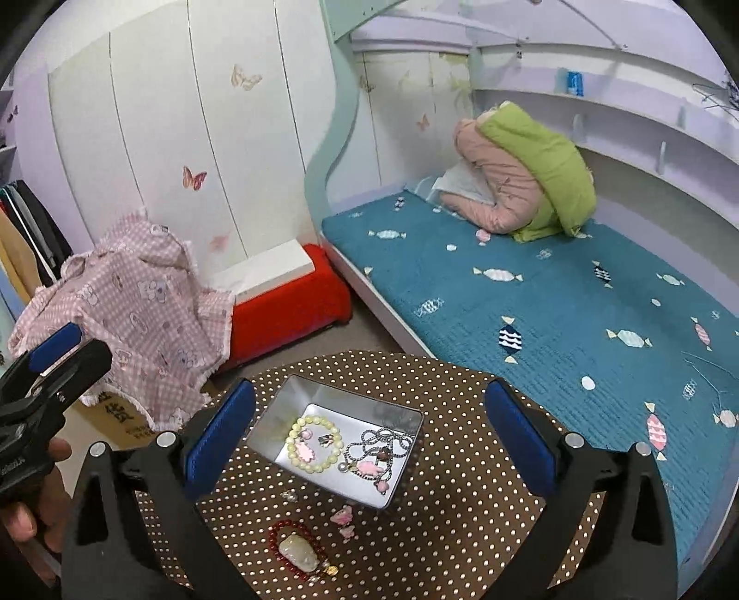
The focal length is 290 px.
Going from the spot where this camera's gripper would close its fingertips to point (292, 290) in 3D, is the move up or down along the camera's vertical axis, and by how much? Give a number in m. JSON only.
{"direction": "up", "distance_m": 0.079}

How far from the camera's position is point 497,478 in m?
0.219

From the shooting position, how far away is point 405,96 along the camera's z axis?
1225 millimetres

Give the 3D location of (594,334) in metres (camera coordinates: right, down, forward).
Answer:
(0.641, 0.097, 0.620)

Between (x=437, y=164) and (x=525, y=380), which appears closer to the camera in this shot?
(x=525, y=380)

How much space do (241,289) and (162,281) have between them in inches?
14.32

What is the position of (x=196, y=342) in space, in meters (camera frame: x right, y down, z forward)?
(-0.672, 0.162, 0.955)

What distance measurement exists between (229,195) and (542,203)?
134.5cm

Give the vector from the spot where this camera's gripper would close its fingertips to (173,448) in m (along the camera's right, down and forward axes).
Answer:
(-0.057, 0.006, -0.071)

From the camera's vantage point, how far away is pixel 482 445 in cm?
25.0

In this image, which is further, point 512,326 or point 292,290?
point 292,290

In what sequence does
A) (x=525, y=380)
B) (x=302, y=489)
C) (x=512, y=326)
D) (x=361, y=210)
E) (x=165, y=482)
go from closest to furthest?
(x=165, y=482) → (x=302, y=489) → (x=525, y=380) → (x=512, y=326) → (x=361, y=210)

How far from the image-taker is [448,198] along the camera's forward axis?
4.058 ft

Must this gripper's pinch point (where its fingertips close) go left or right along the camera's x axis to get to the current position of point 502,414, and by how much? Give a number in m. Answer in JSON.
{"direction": "right", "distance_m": 0.048}

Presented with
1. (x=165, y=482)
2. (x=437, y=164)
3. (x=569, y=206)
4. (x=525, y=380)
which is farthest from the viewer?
(x=437, y=164)

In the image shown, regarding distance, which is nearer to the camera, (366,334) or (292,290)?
(292,290)

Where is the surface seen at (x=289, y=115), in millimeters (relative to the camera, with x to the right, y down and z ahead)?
(-362, -850, 1070)

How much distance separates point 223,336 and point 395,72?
1525mm

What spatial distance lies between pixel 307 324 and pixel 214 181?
2.656 ft

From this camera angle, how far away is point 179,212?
1.067 metres

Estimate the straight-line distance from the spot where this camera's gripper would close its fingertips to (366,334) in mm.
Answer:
1235

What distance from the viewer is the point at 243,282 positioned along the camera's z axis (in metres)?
1.179

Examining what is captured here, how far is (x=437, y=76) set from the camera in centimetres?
121.0

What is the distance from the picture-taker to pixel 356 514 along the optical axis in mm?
216

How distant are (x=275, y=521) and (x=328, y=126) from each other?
4.711ft

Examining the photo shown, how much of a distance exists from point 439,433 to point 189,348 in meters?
1.007

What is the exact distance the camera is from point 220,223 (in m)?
1.198
